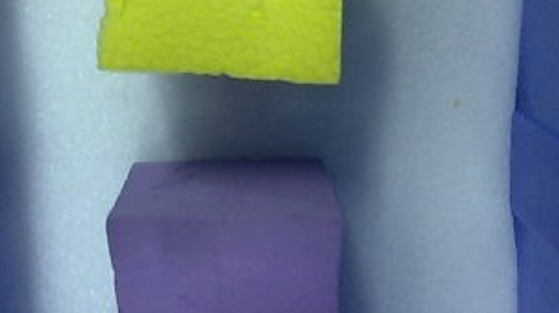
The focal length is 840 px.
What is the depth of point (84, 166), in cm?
26.2
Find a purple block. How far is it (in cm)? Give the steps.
Location: (226, 248)
Endpoints: (119, 308), (338, 301)
Apparent size = sqrt((338 - 119)^2 + (308 - 301)^2) = 219 px
Real size: about 5.5 cm
Distance from the camera = focal length * real size / apparent size = 840 * 5.5 / 219 = 21.1 cm
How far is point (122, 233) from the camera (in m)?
0.21
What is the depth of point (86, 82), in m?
0.26
